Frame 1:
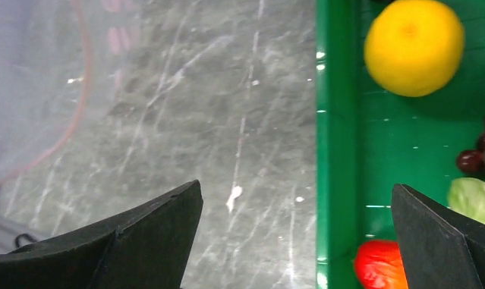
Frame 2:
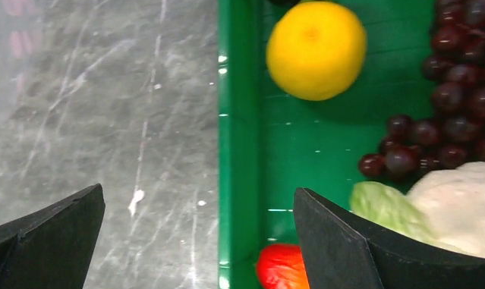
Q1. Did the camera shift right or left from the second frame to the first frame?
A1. left

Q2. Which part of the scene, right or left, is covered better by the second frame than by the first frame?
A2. right

